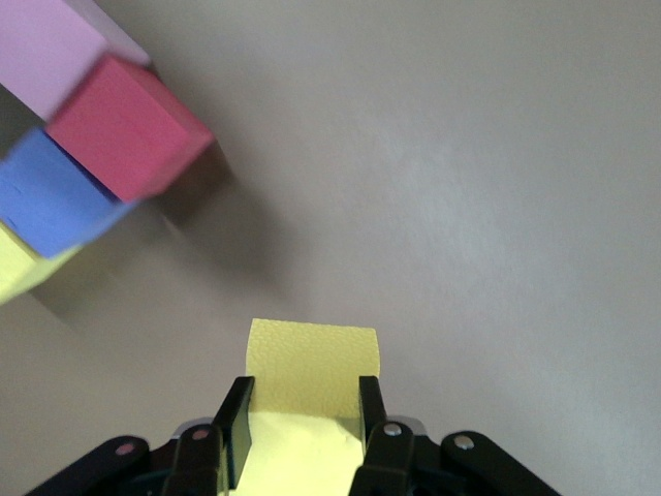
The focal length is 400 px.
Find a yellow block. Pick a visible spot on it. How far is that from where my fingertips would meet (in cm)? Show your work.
Where the fingertips would meet: at (306, 395), depth: about 16.4 cm
Yellow block: at (306, 367), depth: about 16.2 cm
Ahead = object depth - fingertip depth = 16.2 - 16.4 = -0.2 cm
Right of the fingertips: about 0.0 cm
Down from the fingertips: about -1.2 cm
Straight-line distance = sqrt(ahead^2 + right^2 + down^2) = sqrt((-0.2)^2 + 0.0^2 + (-1.2)^2) = 1.2 cm
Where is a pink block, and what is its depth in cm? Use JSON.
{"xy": [54, 40], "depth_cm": 21.5}
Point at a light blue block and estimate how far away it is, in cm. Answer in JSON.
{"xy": [58, 209], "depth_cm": 24.4}
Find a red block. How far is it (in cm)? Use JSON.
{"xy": [129, 131], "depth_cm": 23.2}
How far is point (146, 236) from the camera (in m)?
0.309
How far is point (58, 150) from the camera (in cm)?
23.4
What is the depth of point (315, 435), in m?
0.145
